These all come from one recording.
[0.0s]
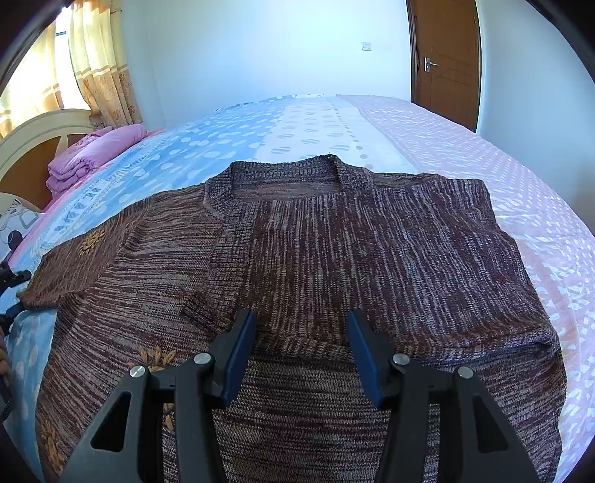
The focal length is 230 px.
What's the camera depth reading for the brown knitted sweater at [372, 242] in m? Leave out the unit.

0.151

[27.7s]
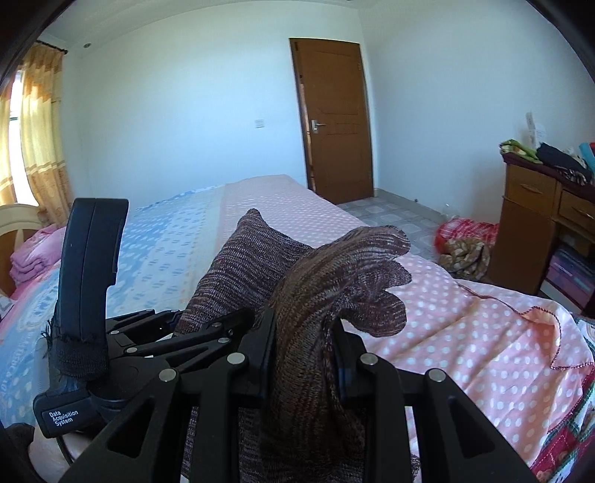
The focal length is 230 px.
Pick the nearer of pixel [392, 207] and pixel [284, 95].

pixel [284, 95]

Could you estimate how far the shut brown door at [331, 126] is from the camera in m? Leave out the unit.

2.226

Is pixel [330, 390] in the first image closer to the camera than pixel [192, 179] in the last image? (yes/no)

Yes.

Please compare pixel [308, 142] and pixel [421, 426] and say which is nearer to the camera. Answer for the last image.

pixel [421, 426]

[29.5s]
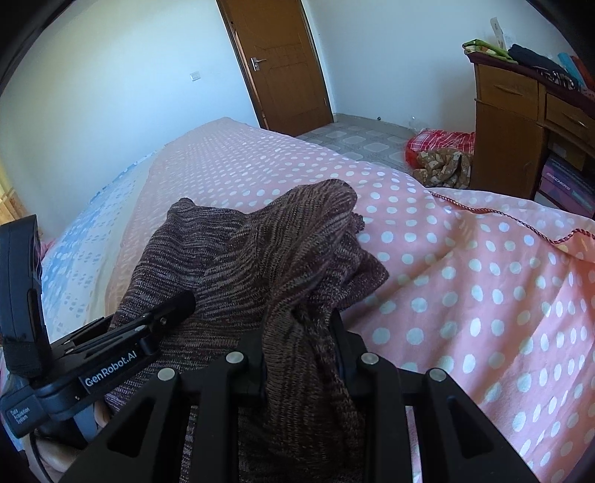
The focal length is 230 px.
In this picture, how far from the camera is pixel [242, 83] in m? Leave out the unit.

1.723

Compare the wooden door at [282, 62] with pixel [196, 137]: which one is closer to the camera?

pixel [196, 137]

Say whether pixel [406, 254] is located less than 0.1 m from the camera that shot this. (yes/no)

No.

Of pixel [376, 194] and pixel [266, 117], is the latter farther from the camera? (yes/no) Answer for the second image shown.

No.

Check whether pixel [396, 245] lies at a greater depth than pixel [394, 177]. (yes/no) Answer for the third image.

No.

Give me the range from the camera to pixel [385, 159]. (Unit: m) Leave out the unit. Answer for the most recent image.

1.498

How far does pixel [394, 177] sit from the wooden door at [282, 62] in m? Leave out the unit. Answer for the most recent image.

2.395

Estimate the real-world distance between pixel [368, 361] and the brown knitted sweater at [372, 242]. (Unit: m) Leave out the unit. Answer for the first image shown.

0.096

